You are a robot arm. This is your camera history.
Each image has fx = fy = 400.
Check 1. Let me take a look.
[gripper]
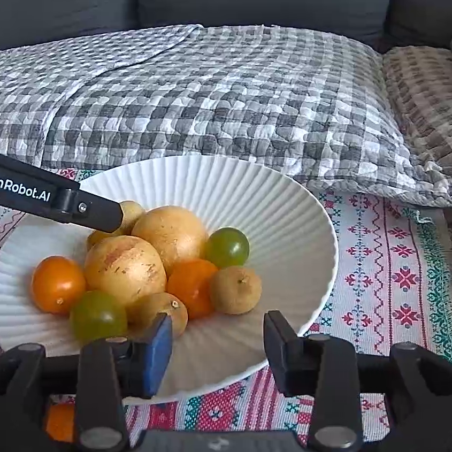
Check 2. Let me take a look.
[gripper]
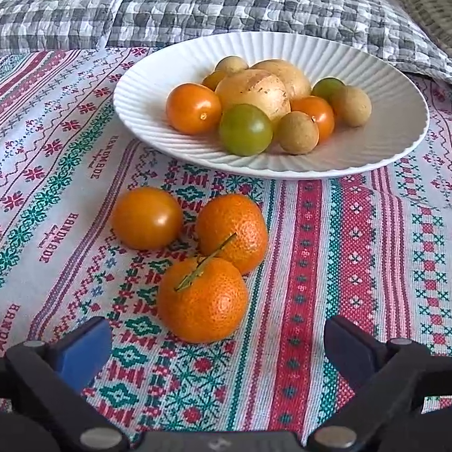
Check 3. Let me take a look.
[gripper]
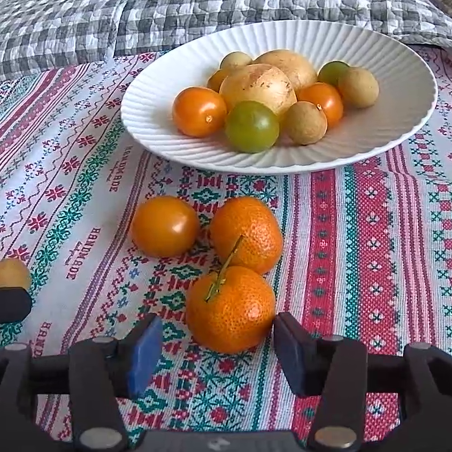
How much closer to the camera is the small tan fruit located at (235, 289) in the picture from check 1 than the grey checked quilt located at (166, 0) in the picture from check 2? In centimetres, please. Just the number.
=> 17.9
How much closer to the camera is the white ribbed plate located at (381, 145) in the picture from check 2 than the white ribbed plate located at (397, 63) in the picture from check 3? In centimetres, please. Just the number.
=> 3.4
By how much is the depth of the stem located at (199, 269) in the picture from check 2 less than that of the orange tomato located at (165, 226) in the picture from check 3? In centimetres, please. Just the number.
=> 4.3
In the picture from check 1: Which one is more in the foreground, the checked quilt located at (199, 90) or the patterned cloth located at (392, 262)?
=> patterned cloth
